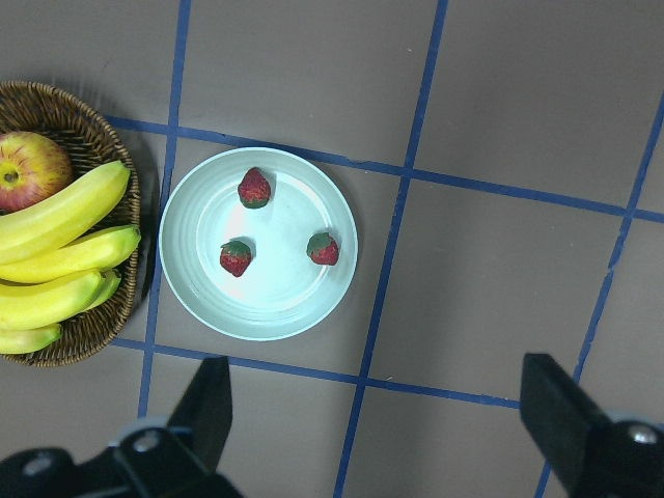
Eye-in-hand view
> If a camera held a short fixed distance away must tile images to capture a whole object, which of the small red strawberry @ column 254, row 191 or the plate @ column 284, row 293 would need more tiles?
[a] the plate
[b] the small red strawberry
a
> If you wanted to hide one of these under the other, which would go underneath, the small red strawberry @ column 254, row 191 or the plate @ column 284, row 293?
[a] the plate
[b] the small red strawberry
b
